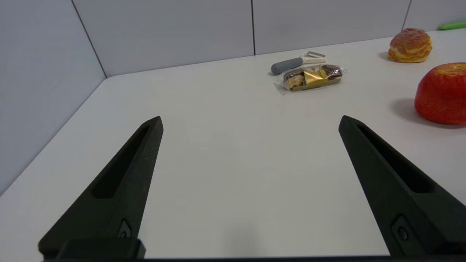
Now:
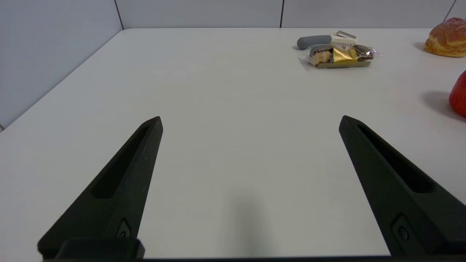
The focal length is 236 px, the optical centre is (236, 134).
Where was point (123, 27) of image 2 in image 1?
[106, 76]
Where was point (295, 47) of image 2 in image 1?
[269, 73]
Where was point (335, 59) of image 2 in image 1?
[307, 81]
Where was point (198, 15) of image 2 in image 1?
[175, 54]
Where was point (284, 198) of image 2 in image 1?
[273, 227]
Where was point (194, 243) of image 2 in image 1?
out of view
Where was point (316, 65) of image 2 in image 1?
[290, 89]
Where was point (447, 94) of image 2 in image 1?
[412, 100]
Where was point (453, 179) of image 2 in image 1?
hidden
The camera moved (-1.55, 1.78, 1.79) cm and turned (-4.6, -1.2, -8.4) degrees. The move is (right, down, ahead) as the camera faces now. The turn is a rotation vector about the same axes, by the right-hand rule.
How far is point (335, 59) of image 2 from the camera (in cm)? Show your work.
Match in image 1: (307, 81)
Lens distortion: small
Corrected for the turn = (307, 81) rotated by (4.6, 1.2, 8.4) degrees = (322, 72)
Parallax in x = 322 − 335 = -13 px
Pixels from centre = 322 − 236 = 86 px
Depth = (focal length × move right − pixels from centre × move ahead) ÷ parallax = (236 × (-1.55) − 86 × 1.79) ÷ (-13) = (-365.8 − 153.94) ÷ (-13) = -519.74 ÷ (-13) = 40.0 cm
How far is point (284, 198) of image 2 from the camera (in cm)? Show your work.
Match in image 1: (273, 227)
Lens distortion: small
Corrected for the turn = (273, 227) rotated by (4.6, 1.2, 8.4) degrees = (265, 211)
Parallax in x = 265 − 284 = -19 px
Pixels from centre = 265 − 236 = 29 px
Depth = (focal length × move right − pixels from centre × move ahead) ÷ parallax = (236 × (-1.55) − 29 × 1.79) ÷ (-19) = (-365.8 − 51.91) ÷ (-19) = -417.71 ÷ (-19) = 22.0 cm
